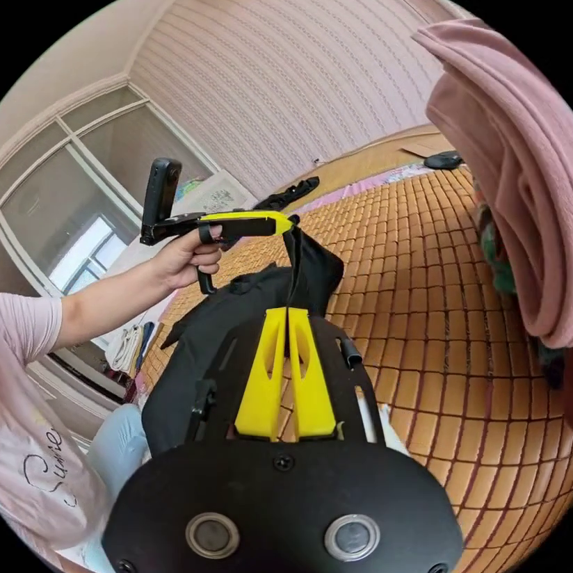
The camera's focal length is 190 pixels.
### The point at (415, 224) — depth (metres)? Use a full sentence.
Measured from the camera, the point at (415, 224) is 0.301 meters away.

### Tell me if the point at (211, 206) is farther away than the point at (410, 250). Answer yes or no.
Yes

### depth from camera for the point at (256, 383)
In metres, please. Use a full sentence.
In this image, the depth of the point at (256, 383) is roughly 0.068 meters.

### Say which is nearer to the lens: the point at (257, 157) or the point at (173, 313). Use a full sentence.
Between the point at (257, 157) and the point at (173, 313), the one closer to the camera is the point at (173, 313).

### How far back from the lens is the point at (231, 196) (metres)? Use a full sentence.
As far as I can tell, the point at (231, 196) is 1.697 meters from the camera.

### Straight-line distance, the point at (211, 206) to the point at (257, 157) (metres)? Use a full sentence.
The estimated distance from the point at (257, 157) to the point at (211, 206) is 0.590 meters.

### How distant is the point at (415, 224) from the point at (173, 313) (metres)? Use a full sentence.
A string stretched from the point at (173, 313) to the point at (415, 224) would measure 1.099 meters.

